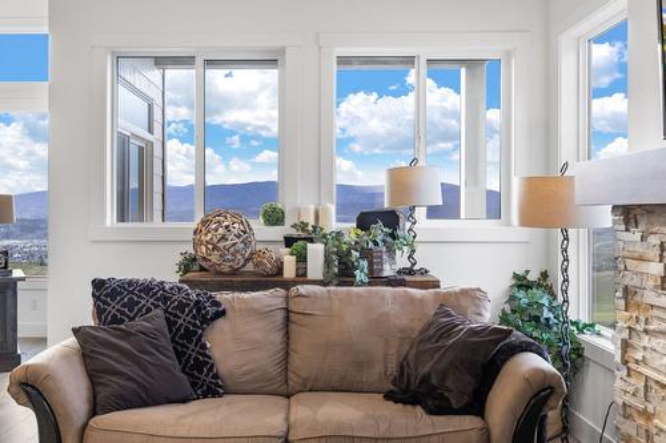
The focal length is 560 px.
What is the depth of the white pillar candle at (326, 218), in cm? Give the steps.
Endpoints: (326, 203), (327, 230)
True size: about 18.9 cm
Size in the image = sqrt((327 - 326)^2 + (230 - 203)^2) = 27 px
Distance = focal length * true size / size in the image = 560 * 18.9 / 27 = 392.0 cm
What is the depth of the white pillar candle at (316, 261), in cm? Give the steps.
Endpoints: (315, 242), (315, 280)
True size: about 22.6 cm
Size in the image = 280 - 242 = 38 px
Distance = focal length * true size / size in the image = 560 * 22.6 / 38 = 333.1 cm
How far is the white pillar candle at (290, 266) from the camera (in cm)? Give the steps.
Endpoints: (289, 254), (289, 278)
True size: about 14.5 cm
Size in the image = 278 - 254 = 24 px
Distance = focal length * true size / size in the image = 560 * 14.5 / 24 = 338.3 cm
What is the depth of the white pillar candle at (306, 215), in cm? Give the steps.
Endpoints: (310, 204), (310, 224)
True size: about 13.8 cm
Size in the image = 224 - 204 = 20 px
Distance = focal length * true size / size in the image = 560 * 13.8 / 20 = 386.4 cm
